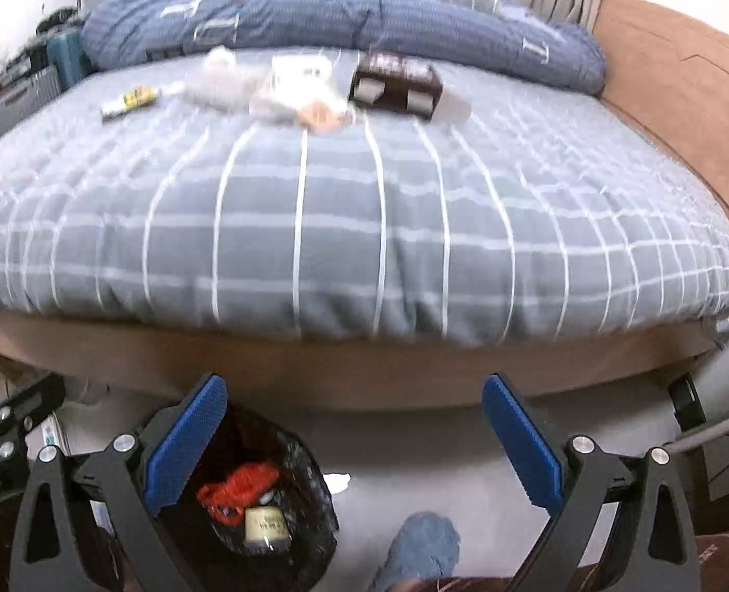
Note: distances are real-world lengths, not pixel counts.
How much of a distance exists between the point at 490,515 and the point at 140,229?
696mm

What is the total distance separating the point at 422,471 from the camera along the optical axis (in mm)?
539

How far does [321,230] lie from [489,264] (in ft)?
0.34

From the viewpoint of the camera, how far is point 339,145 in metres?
0.21

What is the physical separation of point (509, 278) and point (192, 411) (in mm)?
188

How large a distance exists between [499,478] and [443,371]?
17.27 inches

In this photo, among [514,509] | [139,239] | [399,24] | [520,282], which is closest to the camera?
[139,239]

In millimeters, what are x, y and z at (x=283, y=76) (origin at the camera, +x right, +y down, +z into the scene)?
(-77, -209, 245)

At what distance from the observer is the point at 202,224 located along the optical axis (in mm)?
166

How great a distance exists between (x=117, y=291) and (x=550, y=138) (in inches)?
19.56

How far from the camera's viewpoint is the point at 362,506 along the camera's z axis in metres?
0.49

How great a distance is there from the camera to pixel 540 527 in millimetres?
464

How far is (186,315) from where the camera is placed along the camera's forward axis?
17.5 cm

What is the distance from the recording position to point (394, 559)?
0.41 metres

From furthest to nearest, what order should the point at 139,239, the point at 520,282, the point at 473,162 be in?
1. the point at 473,162
2. the point at 520,282
3. the point at 139,239

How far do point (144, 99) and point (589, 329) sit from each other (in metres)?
0.55

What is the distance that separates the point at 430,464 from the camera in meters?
0.55

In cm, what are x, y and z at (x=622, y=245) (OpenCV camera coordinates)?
(22.5, -4.2, 20.8)

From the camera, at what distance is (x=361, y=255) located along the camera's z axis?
0.581 ft

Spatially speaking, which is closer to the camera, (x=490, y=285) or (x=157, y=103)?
(x=490, y=285)

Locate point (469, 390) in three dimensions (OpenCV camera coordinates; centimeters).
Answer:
(11.8, 10.6, 33.6)

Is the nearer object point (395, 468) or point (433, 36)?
point (395, 468)

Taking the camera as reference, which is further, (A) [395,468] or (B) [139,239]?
(A) [395,468]
